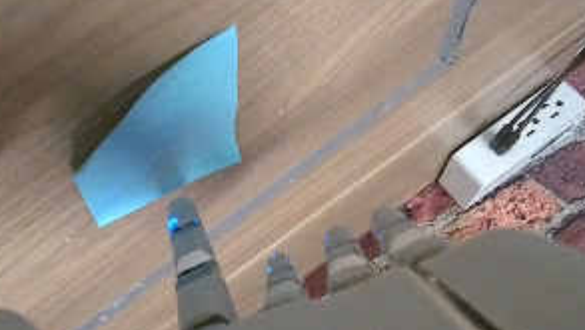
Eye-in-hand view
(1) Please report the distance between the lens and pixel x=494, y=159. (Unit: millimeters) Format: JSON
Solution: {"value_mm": 536}
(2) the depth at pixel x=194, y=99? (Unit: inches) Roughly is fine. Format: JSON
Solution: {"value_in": 7}
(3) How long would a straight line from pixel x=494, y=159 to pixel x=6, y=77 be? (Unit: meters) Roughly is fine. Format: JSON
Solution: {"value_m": 0.51}
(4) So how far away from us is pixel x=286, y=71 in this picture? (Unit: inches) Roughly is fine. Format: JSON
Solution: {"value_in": 9}
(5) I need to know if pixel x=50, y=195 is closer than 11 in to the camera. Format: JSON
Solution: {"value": true}
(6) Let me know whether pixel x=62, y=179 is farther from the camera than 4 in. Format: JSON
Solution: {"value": true}
